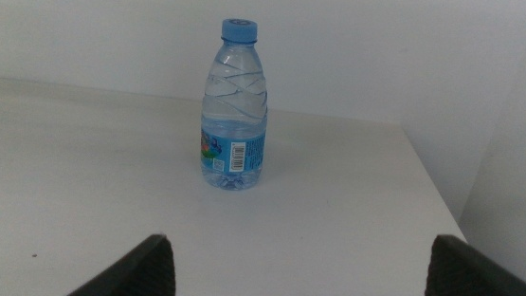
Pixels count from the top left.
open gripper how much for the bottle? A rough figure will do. approximately 64 millimeters
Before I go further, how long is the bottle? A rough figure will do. approximately 171 millimeters
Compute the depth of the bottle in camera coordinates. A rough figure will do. approximately 414 millimeters
